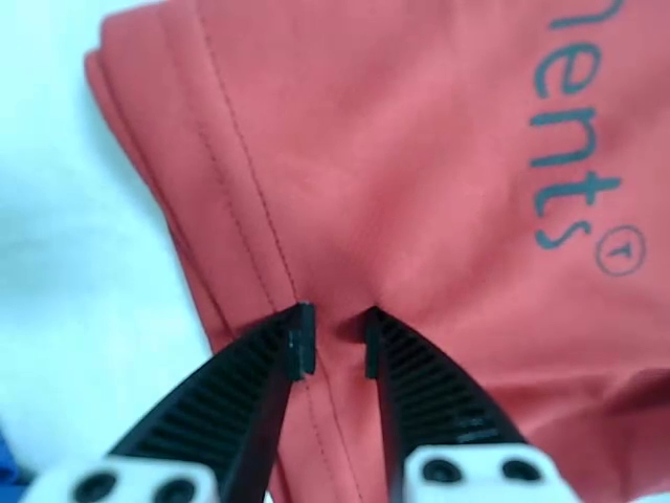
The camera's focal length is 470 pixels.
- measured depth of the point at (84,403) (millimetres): 128
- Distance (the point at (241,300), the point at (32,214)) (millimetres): 50
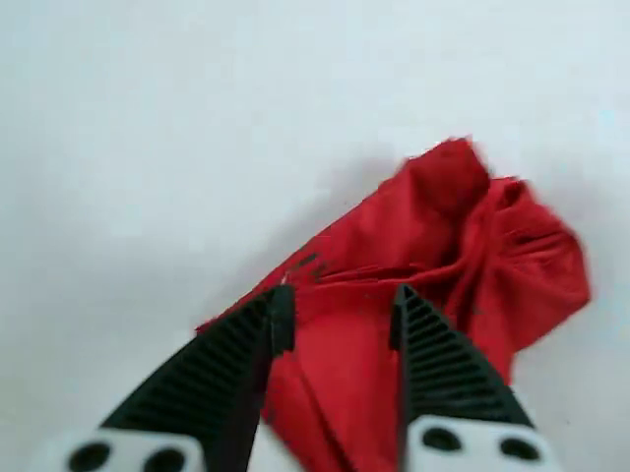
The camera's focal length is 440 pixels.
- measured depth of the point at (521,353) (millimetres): 223
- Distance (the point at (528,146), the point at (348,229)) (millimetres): 102
